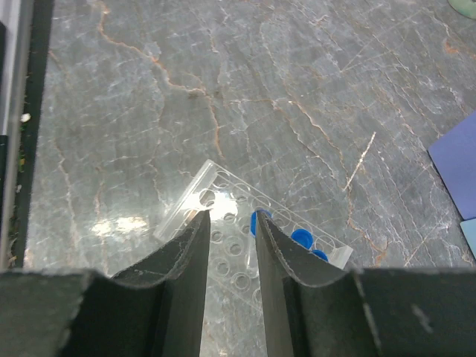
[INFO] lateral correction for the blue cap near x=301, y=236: 4 centimeters right.
